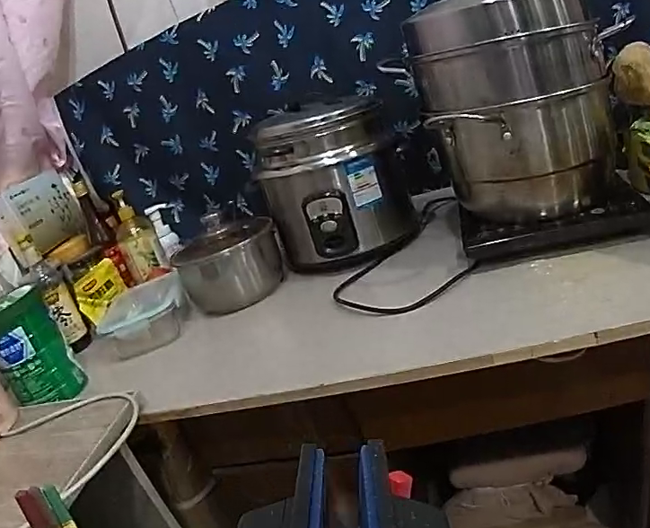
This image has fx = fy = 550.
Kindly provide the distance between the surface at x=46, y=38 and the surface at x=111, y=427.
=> 96.4cm
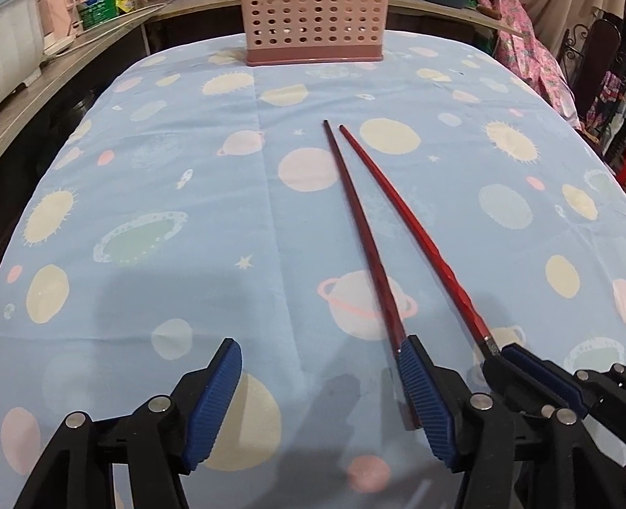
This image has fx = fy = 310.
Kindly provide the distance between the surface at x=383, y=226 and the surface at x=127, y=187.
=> 20.4cm
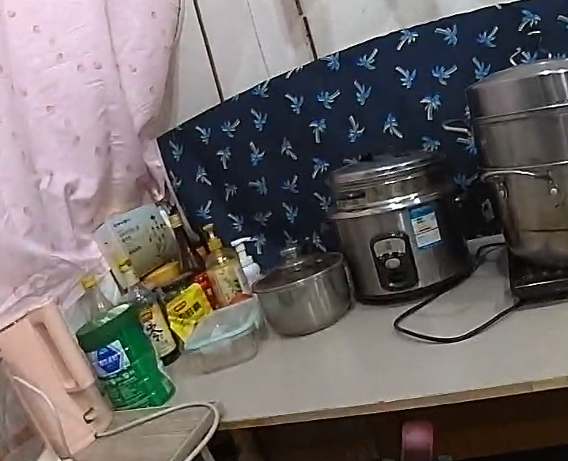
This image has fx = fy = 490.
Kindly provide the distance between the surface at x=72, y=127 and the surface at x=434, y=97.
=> 82.7cm
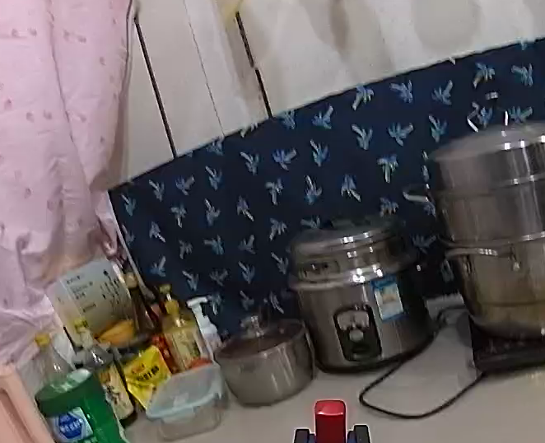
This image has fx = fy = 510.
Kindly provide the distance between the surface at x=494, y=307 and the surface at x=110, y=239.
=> 100.2cm
